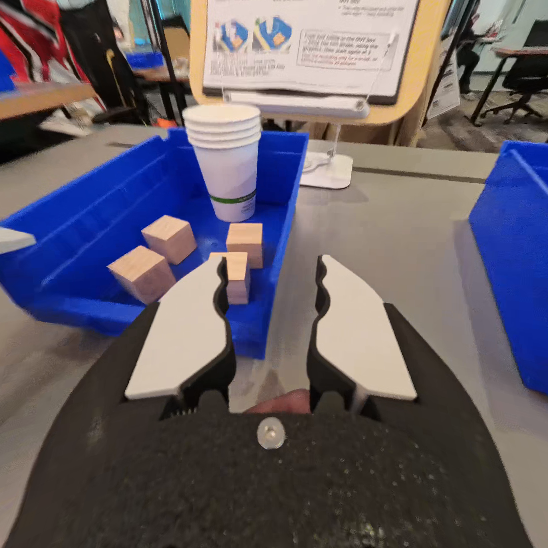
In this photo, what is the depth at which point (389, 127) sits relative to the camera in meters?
1.267

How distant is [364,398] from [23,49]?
1427 millimetres

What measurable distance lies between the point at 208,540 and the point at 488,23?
281.60 inches

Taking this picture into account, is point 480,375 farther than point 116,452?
Yes

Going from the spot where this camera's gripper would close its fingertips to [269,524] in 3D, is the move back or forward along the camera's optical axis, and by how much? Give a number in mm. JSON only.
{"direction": "back", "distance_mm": 105}

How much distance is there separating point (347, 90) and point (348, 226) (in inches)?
7.23

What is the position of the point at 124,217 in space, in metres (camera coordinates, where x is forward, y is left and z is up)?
(0.272, 0.177, 0.066)

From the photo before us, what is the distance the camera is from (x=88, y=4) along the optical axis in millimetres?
1036

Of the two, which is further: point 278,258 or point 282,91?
point 282,91

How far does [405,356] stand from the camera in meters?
0.070

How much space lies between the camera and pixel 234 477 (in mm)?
43

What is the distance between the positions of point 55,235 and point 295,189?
0.217 meters

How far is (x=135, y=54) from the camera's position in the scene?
2.181 m

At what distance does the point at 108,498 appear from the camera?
0.040m

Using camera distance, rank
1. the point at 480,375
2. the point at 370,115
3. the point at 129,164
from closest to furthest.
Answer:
the point at 480,375 < the point at 129,164 < the point at 370,115

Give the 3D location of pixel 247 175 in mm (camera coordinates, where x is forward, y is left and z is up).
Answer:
(300, 34, 128)

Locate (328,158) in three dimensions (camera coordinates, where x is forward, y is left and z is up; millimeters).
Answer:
(497, -118, 250)

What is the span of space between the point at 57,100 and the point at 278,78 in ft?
2.198

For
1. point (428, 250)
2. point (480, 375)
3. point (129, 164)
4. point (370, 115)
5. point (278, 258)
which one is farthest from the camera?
point (370, 115)

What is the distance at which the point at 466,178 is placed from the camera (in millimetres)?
445

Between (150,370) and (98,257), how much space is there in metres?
0.238

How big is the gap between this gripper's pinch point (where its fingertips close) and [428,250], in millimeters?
259

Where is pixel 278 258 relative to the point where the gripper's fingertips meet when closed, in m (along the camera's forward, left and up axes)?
(0.017, -0.004, 0.001)

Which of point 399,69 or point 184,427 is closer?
point 184,427

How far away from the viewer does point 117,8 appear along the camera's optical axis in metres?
2.380

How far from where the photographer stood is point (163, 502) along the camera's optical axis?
0.040 m

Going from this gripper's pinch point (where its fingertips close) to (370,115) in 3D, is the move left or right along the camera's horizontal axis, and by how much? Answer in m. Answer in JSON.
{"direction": "right", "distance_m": 0.136}
